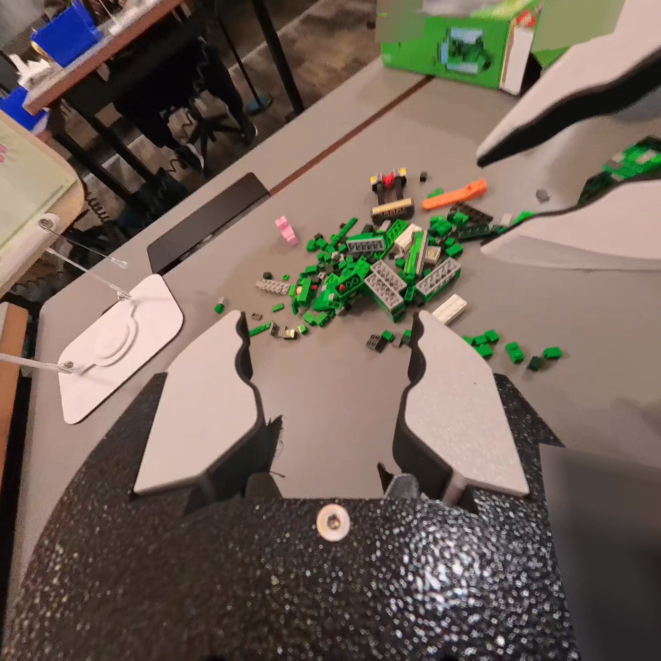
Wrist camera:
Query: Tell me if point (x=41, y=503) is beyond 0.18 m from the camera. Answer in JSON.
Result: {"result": true}
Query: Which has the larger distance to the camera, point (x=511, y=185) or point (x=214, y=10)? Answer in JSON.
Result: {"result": "point (x=214, y=10)"}
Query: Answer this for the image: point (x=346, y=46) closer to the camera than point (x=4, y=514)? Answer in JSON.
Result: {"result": false}
